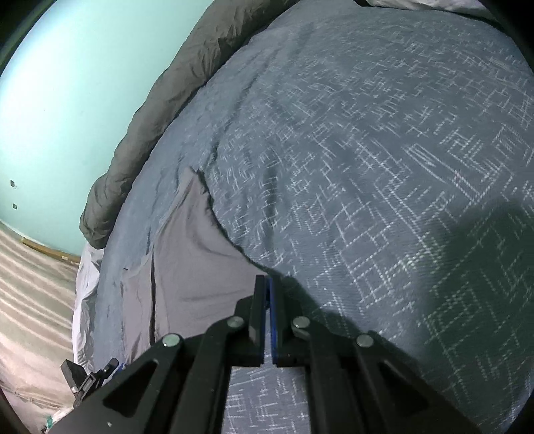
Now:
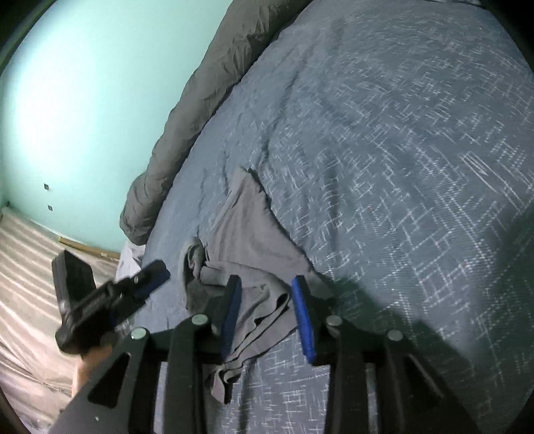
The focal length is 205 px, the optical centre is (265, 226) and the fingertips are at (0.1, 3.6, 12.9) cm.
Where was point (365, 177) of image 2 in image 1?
[303, 174]
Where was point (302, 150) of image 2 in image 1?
[247, 151]
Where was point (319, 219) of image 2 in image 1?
[256, 218]
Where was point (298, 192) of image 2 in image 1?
[239, 192]
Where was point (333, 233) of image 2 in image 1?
[269, 232]
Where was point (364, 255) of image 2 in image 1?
[297, 254]
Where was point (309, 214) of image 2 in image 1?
[247, 214]
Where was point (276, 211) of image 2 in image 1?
[217, 211]
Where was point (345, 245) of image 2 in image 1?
[280, 244]
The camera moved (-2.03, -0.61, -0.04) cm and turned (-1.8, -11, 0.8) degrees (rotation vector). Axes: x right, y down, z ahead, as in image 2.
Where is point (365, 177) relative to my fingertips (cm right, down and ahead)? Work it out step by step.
Same point in image 1: (303, 174)
Lens distortion: too large to triangulate
Depth ≈ 13.3 cm
Right of the camera ≈ 7.3 cm
Down from the camera ≈ -3.6 cm
From the fingertips = (right, down, depth) − fingertips = (7.3, -3.6, 13.3) − (0.1, 3.6, 12.9) = (7.2, -7.2, 0.4) cm
Between the fingers? no
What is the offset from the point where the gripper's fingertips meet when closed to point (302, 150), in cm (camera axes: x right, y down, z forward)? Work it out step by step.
Same point in image 1: (247, 151)
Lens distortion: too large to triangulate
Depth ≈ 20.5 cm
Right of the camera ≈ 3.9 cm
Down from the camera ≈ -8.1 cm
From the fingertips = (right, down, depth) − fingertips = (3.9, -8.1, 20.5) − (0.1, 3.6, 12.9) = (3.8, -11.7, 7.6) cm
Between the fingers? no
